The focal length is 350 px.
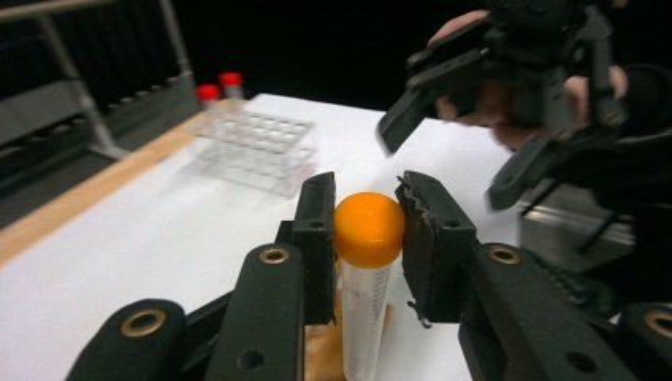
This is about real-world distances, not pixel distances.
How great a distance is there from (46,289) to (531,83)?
18.15 inches

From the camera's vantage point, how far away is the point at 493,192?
173 millimetres

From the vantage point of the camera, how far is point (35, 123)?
1.477m

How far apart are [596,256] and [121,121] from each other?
8.090ft

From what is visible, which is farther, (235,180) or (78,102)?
(78,102)

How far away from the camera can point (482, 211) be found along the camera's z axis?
0.411 meters

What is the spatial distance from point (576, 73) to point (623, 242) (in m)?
1.348

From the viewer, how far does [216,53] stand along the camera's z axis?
4.566ft

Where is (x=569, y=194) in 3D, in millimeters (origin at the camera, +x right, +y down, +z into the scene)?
(967, 14, 1415)

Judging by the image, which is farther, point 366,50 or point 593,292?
point 366,50

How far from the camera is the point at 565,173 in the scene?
36.8 centimetres

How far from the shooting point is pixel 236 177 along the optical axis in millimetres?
480

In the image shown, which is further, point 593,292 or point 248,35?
point 248,35

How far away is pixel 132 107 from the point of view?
2229 mm

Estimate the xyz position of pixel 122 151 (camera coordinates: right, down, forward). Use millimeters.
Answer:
(-1080, -199, 1731)

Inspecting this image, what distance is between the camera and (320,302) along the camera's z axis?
0.266ft

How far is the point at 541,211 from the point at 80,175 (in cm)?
204.9
